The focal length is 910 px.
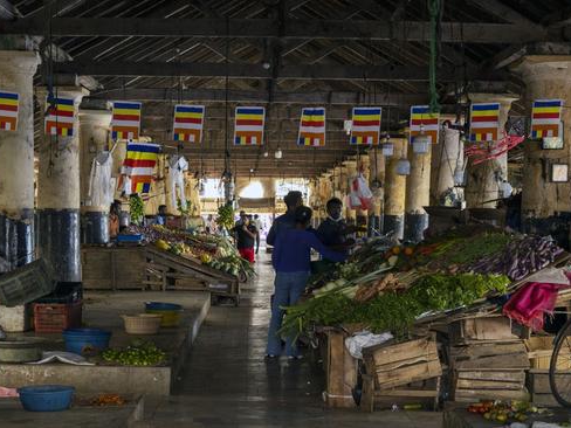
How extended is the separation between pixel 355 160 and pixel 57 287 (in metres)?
27.1

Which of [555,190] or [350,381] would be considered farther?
[555,190]

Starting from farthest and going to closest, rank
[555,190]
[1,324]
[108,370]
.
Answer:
[555,190] → [1,324] → [108,370]

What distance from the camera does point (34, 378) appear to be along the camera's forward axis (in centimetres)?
802

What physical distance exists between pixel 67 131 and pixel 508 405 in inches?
394

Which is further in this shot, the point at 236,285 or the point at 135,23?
the point at 236,285

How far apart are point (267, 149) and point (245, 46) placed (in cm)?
1534

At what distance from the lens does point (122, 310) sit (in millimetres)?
13108

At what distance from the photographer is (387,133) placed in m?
24.1

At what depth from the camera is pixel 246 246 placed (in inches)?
930

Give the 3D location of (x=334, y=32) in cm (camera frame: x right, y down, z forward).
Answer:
(72, -272, 1360)

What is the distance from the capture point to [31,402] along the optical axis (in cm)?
645

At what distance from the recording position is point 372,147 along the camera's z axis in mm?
29549

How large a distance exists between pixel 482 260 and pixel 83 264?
10.2 meters

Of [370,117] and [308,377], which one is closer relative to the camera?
[308,377]

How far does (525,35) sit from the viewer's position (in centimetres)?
1357

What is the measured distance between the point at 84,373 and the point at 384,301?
2.72m

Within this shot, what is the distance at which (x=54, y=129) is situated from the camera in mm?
14462

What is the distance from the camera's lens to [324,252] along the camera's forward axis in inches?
386

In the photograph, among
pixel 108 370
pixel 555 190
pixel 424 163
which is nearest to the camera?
pixel 108 370

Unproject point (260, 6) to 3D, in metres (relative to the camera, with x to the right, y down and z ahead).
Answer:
(-0.54, -4.46, 19.51)

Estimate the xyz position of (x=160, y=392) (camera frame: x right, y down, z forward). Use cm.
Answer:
(-112, 161, 815)

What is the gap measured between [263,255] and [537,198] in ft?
87.7
